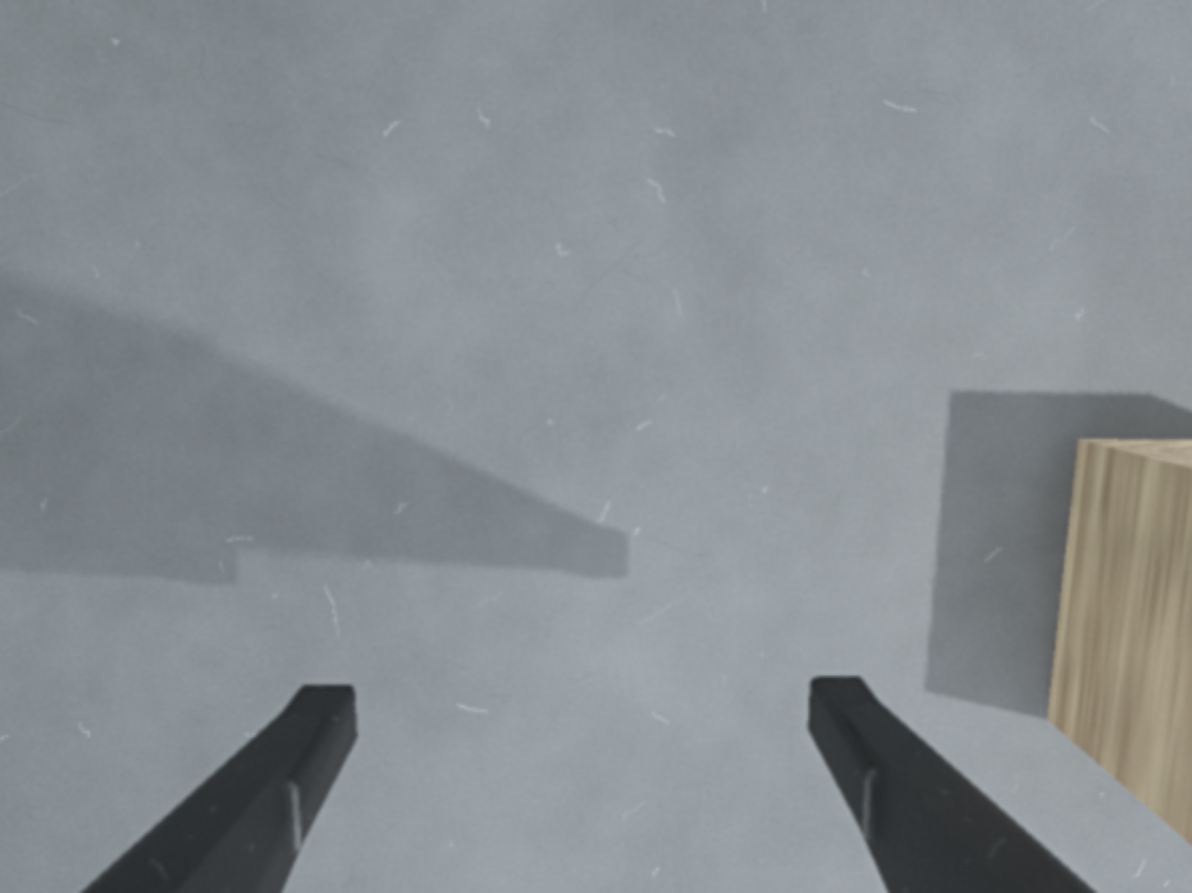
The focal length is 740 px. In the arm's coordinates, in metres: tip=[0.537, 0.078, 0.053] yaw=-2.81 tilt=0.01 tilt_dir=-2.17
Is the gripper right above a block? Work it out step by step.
Block: pixel (1182, 634)
Where the gripper would land: (582, 598)
Offset right in the picture ≈ 0.112 m
Offset up in the picture ≈ 0.005 m (as if seen from straight overhead; perspective puts the point's pixel below the landing spot)
Picture right, in the arm's axes = (cos(yaw), sin(yaw)) = (cos(-2.81), sin(-2.81)) = (-0.946, -0.326)
Picture up, in the arm's axes = (-sin(yaw), cos(yaw)) = (0.326, -0.946)
Move = offset right * picture right + offset up * picture up = 0.112 * (-0.946, -0.326) + 0.005 * (0.326, -0.946) = (-0.104, -0.041) m
New position = tip + move = (0.537, 0.078) + (-0.104, -0.041) = (0.433, 0.037) m
Length of the move = sqrt((-0.104)^2 + (-0.041)^2) = 0.112 m
Lined up (within 0.02 m)? 0.112 >= 0.02, so no
